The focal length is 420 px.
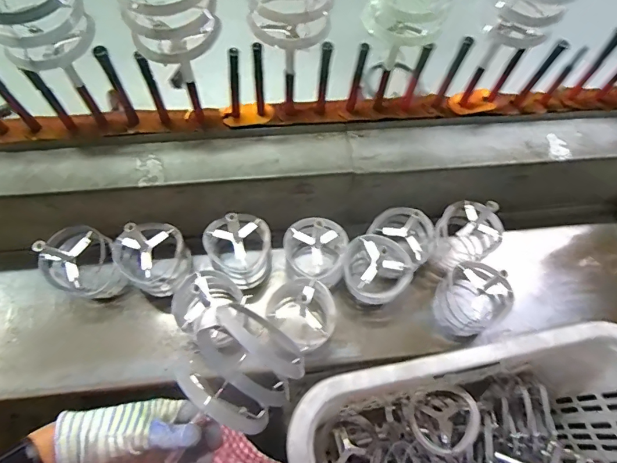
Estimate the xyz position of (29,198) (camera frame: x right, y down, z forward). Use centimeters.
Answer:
(-47.6, -5.6, 72.0)

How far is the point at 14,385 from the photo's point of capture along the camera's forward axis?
2.428 feet

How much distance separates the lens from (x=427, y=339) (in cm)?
81.6

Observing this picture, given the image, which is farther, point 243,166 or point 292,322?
point 292,322

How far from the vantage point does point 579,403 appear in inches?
32.79

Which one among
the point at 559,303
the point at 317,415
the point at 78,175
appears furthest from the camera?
the point at 559,303

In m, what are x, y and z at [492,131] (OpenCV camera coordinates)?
(0.347, -0.189, 0.796)

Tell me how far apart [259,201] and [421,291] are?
14.74 inches

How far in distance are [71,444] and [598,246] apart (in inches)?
40.49

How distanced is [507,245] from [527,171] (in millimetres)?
265

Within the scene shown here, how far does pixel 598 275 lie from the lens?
922 millimetres

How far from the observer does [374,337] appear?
80.3 centimetres

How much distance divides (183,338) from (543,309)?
2.350ft

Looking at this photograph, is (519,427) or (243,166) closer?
(243,166)

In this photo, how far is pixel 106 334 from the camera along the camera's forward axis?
779 millimetres

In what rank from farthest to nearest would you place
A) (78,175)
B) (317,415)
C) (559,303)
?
(559,303)
(78,175)
(317,415)

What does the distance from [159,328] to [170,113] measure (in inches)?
15.22

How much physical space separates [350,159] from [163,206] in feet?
1.121

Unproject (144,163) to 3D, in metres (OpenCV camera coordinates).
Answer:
(-0.279, -0.116, 0.717)

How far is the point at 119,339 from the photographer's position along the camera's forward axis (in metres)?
0.774

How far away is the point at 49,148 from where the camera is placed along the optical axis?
713 millimetres

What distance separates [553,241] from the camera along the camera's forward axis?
3.211ft
